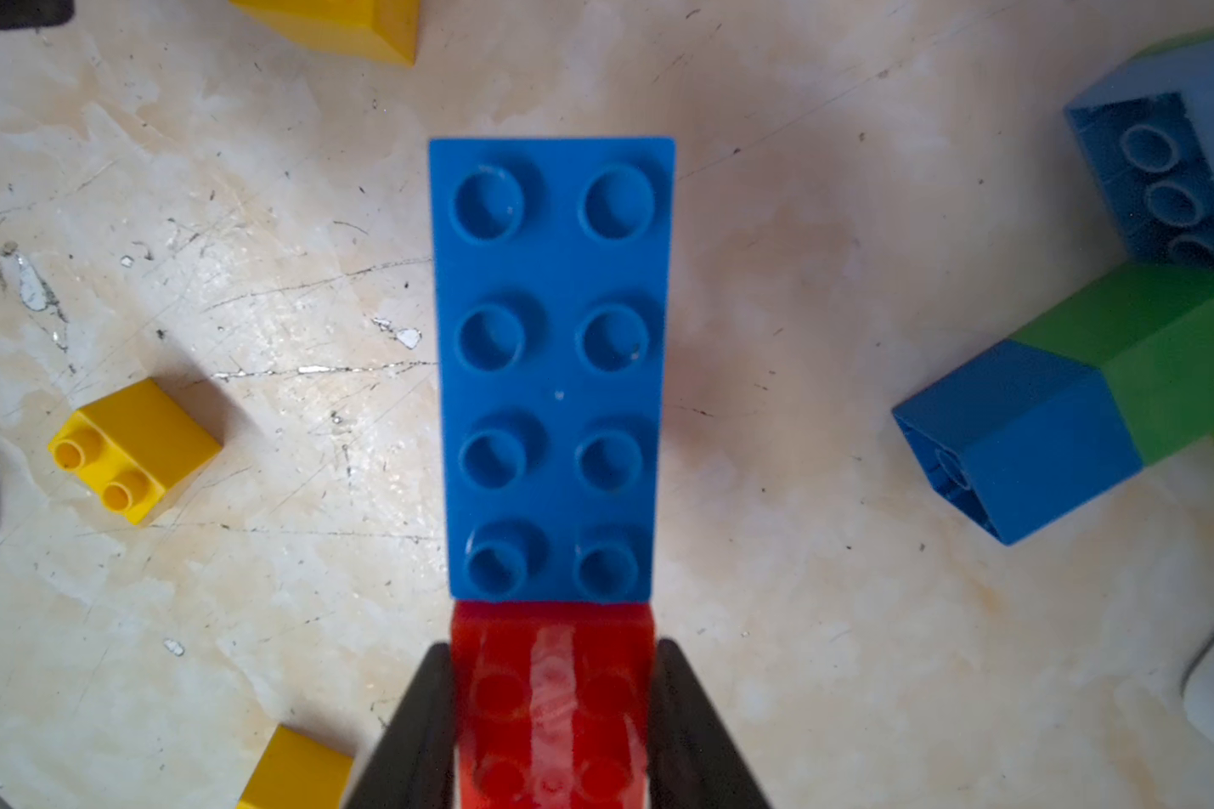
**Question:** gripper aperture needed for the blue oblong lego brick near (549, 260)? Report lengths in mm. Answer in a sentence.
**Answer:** The width of the blue oblong lego brick near (549, 260) is 31 mm.

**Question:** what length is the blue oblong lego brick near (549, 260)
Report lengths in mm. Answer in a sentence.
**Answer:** A ruler laid along the blue oblong lego brick near (549, 260) would read about 62 mm.

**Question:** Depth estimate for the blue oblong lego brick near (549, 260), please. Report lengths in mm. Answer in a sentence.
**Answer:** Along the camera's viewing axis, the blue oblong lego brick near (549, 260) is 75 mm out.

